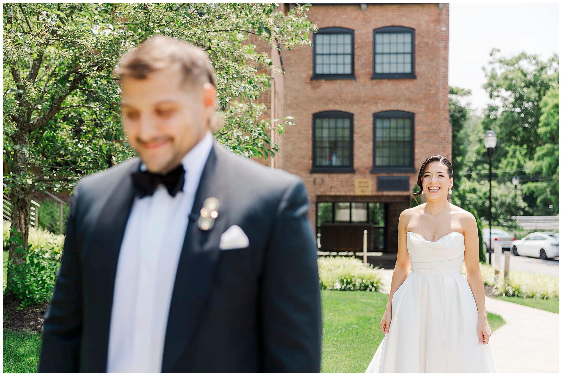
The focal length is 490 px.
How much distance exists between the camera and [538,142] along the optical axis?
38.2 meters

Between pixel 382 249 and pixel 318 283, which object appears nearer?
pixel 318 283

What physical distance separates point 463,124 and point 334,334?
112ft

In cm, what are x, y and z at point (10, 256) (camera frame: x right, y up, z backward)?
(-446, -112, -807)

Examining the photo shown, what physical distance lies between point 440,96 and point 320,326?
21.6m

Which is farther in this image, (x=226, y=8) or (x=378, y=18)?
(x=378, y=18)

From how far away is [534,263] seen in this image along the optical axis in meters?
25.5

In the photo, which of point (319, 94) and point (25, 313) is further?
point (319, 94)

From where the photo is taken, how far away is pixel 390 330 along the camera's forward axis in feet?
15.0

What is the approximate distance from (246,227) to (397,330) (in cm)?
344

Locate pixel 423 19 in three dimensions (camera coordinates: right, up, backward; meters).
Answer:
(6.31, 7.47, -21.66)

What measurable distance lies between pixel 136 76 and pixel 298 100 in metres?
20.8

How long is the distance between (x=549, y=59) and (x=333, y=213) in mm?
22251

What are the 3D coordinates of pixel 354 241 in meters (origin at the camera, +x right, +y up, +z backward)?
(3.53, -2.56, -23.39)

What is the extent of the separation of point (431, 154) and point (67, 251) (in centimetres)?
2097

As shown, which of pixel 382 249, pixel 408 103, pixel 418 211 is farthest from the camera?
pixel 382 249

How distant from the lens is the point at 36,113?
7.97 metres

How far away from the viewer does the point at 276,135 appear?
731 inches

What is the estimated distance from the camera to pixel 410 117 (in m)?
21.7

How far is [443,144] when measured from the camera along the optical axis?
2153 centimetres

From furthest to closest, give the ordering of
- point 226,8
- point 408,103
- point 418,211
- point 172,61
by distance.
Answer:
point 408,103
point 226,8
point 418,211
point 172,61

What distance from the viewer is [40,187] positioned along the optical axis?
7.38 meters

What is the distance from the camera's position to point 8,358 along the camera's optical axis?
5969 millimetres
